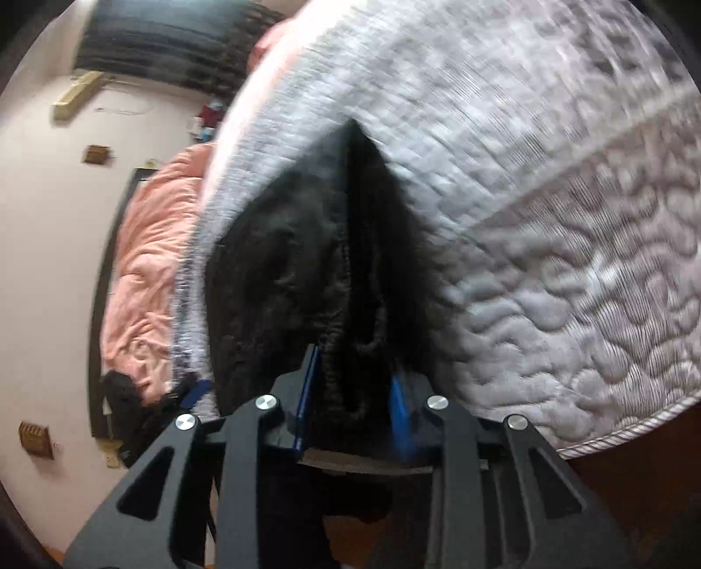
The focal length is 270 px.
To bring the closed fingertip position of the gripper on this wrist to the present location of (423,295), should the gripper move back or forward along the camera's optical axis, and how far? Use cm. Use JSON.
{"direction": "forward", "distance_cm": 4.2}

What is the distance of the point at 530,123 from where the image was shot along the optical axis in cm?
12.0

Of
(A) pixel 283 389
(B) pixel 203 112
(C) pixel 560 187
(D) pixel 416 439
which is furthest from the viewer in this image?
(B) pixel 203 112

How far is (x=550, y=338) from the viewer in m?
0.109

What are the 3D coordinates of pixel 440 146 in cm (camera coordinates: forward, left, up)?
(16.9, -6.5, 10.2)

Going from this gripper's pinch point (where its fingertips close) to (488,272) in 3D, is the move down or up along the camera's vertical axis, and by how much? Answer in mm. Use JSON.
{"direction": "up", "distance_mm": 45}

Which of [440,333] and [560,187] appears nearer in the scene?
[560,187]

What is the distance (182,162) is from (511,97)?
171.9cm

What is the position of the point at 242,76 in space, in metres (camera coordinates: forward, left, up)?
(2.276, 1.301, 2.498)

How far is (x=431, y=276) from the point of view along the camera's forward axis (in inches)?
6.73

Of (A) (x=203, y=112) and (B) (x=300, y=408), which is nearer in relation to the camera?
(B) (x=300, y=408)

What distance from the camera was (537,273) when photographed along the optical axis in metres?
0.120

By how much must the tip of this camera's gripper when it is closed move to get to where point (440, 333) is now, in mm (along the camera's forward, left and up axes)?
(32, -55, 7)

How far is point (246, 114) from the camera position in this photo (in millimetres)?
798

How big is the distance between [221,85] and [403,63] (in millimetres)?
3427

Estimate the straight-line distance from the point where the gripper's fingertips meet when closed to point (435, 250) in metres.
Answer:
0.090

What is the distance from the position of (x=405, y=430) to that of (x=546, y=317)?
3.82 inches

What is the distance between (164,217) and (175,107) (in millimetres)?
2240

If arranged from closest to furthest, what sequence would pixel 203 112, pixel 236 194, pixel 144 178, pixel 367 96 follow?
pixel 367 96
pixel 236 194
pixel 144 178
pixel 203 112

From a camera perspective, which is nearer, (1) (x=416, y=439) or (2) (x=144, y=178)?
(1) (x=416, y=439)

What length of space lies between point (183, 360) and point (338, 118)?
90.0 centimetres

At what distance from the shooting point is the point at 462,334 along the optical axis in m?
0.149

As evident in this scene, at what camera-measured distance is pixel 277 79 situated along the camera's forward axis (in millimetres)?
567

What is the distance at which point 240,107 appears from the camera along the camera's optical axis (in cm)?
99.1

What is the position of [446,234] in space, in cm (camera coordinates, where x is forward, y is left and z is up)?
(16.3, -6.1, 3.3)

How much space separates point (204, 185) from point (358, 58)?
1.243 m

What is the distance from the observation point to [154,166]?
1711mm
